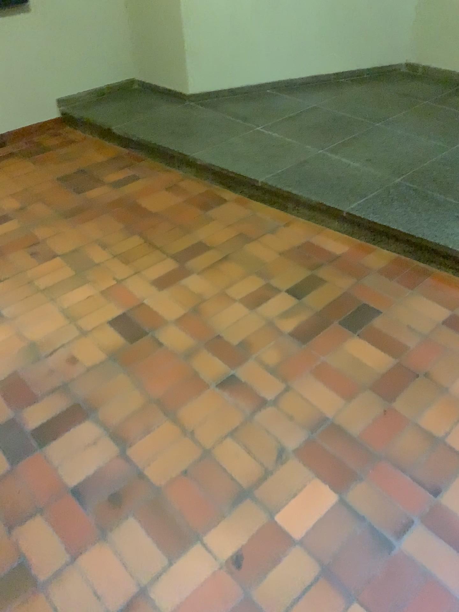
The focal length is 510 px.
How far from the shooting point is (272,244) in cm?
266

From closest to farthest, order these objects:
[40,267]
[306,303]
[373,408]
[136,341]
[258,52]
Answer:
[373,408] → [136,341] → [306,303] → [40,267] → [258,52]

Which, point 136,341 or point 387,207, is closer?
point 136,341

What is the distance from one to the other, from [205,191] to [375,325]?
1447mm

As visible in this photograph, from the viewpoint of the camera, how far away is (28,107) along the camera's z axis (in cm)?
372

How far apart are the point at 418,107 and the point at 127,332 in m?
2.77

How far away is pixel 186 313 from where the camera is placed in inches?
89.5

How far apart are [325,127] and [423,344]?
6.39 ft

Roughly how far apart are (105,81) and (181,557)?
3.66 metres

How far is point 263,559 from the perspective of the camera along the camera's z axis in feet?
4.74

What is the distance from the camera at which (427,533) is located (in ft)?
4.89

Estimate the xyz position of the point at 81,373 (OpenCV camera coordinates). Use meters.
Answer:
(-0.58, 0.29, 2.02)

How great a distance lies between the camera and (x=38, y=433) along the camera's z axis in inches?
70.9

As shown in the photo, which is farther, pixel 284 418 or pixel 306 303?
pixel 306 303

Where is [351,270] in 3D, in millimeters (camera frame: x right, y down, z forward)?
(596, -142, 2469)

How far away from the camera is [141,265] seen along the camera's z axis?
257cm

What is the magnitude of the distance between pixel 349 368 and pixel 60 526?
3.78 feet

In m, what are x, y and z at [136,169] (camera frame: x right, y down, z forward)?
(-0.61, -0.86, 3.39)

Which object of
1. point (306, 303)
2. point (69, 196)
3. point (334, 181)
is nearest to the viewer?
point (306, 303)

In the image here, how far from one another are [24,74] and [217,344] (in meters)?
2.70

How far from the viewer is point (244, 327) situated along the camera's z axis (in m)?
2.18

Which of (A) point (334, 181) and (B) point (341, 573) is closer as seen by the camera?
(B) point (341, 573)

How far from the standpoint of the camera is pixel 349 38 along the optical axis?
13.1ft
